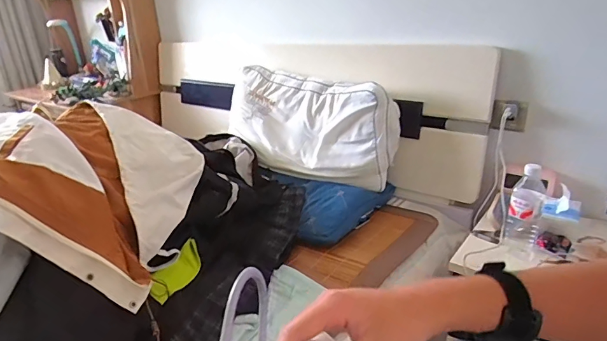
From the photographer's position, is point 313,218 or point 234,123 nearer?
point 313,218

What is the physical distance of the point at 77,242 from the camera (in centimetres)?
65.9

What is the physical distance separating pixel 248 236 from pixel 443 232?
57.6 cm

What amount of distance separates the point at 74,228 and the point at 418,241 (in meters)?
0.869

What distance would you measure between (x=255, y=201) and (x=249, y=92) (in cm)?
56.3

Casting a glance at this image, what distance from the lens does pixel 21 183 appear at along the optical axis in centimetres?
64.3

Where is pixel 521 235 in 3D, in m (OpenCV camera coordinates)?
(0.559, 0.167, 1.094)

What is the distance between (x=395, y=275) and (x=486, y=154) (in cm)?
54.7

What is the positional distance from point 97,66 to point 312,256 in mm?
1923

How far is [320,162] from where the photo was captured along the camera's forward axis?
1378 millimetres

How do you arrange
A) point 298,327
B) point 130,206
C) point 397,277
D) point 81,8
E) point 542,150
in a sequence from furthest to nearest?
point 81,8 > point 542,150 > point 397,277 > point 130,206 > point 298,327

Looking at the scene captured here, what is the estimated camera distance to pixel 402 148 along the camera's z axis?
4.708 ft

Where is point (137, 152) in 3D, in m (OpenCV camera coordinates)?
(-0.335, -0.036, 0.839)

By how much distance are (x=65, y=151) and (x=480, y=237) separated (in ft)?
3.308

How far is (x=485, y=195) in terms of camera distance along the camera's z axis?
1304mm

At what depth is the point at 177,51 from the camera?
6.530ft

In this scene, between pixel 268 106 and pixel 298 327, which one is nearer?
pixel 298 327

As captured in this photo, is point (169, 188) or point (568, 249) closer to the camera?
point (169, 188)

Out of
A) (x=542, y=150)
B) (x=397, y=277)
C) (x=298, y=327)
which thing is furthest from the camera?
(x=542, y=150)

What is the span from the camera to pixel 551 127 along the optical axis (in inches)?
47.29

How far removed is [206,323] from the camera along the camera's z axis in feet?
2.808

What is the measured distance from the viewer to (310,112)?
57.13 inches

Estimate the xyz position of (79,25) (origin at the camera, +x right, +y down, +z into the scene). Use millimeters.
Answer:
(-1308, -849, 2405)
